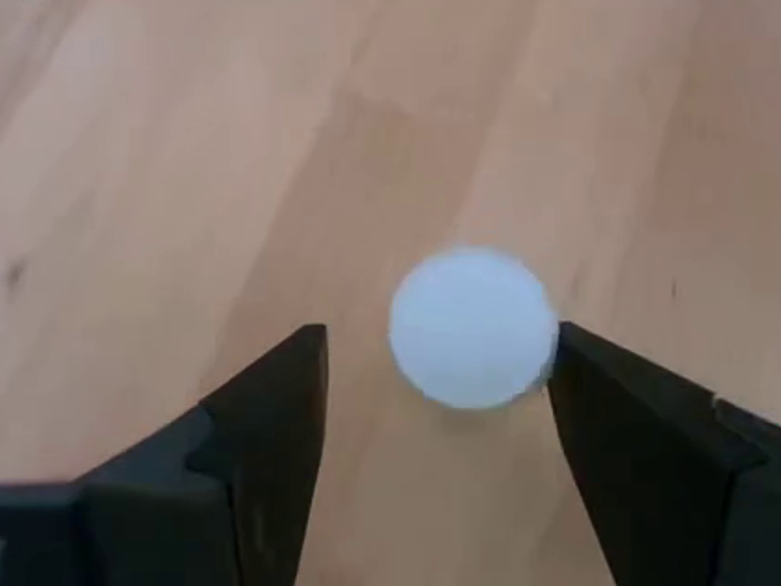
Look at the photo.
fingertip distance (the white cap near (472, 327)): 2 centimeters.
